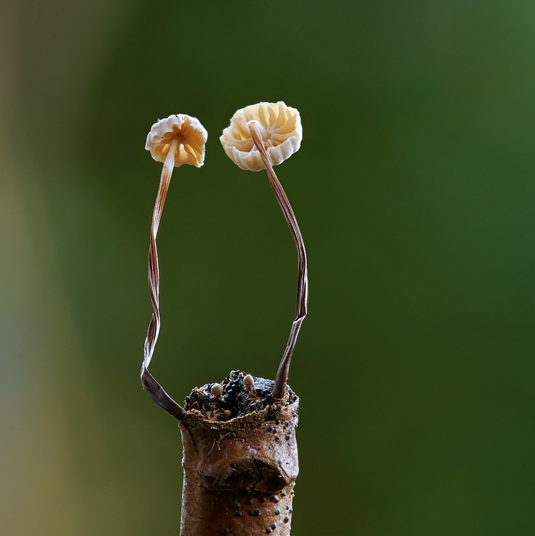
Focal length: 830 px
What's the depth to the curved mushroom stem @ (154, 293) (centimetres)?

5.9 cm

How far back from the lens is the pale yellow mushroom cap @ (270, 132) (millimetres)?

64 mm

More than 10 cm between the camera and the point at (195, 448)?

no

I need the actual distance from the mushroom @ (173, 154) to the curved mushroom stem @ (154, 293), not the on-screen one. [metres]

0.012 m

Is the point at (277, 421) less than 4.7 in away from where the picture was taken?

yes

